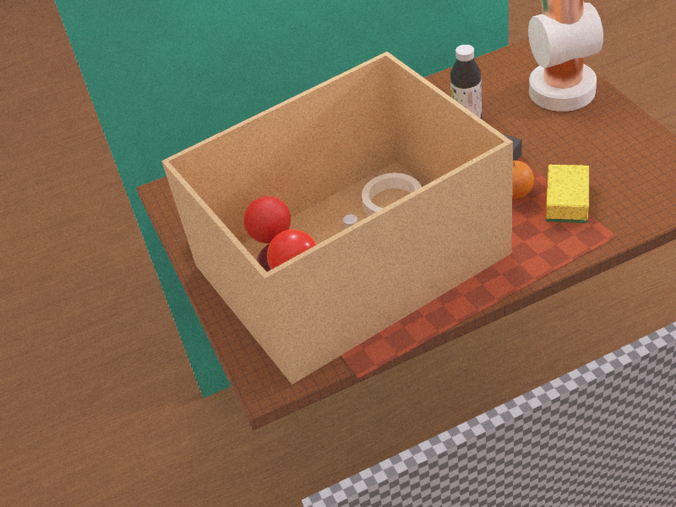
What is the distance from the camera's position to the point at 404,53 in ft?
6.42

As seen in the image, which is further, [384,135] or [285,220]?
[384,135]

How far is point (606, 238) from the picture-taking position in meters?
1.46

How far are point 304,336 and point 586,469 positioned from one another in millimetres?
407

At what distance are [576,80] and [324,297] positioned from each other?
0.70m

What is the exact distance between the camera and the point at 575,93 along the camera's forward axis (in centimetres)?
167.1

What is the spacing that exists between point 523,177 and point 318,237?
1.113 ft

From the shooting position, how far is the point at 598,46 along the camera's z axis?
162.7cm

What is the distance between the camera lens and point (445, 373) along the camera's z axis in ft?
7.63

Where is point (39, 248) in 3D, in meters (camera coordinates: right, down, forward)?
(-0.886, -0.014, 2.827)

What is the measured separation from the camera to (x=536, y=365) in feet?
7.58

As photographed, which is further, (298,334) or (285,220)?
(285,220)

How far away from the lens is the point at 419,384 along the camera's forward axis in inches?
91.09

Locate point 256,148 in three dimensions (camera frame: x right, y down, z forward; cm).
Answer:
(-12.4, -16.0, 145.3)

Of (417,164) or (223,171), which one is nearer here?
(223,171)

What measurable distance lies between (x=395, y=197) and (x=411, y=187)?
31 mm

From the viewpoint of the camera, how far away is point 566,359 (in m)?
2.31
